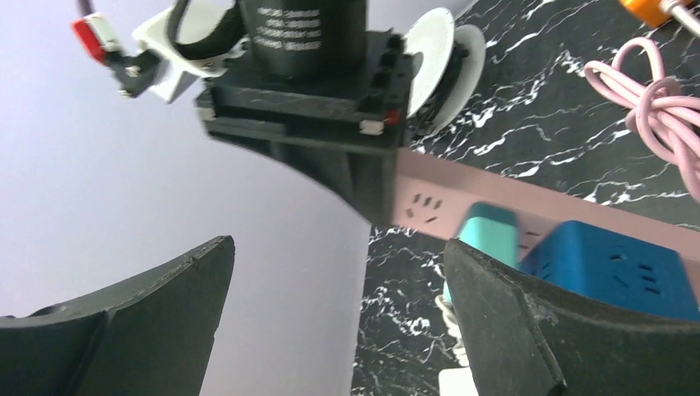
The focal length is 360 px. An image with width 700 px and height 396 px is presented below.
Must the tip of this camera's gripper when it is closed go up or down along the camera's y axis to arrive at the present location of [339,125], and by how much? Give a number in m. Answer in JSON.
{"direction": "up", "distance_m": 0.054}

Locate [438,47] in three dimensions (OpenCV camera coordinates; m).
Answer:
(0.149, -0.240, 0.554)

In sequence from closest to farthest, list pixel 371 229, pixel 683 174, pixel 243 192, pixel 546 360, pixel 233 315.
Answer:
pixel 546 360, pixel 683 174, pixel 233 315, pixel 243 192, pixel 371 229

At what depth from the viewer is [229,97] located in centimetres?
16.4

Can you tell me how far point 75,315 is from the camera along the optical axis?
0.07m

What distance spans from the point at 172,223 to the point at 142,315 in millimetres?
542

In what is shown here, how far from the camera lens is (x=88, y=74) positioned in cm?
55.9

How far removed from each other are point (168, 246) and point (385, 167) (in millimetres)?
493

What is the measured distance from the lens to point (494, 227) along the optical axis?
0.19 m

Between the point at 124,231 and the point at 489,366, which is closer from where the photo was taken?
the point at 489,366

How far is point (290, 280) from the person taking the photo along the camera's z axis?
2.114 ft

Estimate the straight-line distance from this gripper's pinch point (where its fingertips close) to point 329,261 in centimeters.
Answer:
54.8

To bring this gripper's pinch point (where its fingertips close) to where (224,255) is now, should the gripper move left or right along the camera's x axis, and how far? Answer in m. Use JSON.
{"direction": "left", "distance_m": 0.044}

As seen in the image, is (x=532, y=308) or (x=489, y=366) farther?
(x=489, y=366)

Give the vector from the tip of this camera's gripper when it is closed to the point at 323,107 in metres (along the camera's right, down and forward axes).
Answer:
(-0.007, -0.059, 0.006)

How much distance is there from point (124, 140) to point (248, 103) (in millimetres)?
508

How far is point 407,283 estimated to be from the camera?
57.5 centimetres

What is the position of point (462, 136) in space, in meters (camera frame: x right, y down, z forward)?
(0.183, -0.100, 0.548)

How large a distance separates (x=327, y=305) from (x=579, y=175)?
0.46 m

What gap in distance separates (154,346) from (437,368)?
45.5cm

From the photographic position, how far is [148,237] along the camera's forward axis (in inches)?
21.80

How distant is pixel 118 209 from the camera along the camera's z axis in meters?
0.54

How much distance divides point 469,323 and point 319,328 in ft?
1.87

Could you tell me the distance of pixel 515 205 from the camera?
19.4 centimetres

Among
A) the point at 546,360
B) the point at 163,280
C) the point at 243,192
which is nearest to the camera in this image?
the point at 546,360

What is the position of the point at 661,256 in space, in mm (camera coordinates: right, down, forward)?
(154, 27, 171)

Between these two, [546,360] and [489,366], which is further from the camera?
[489,366]
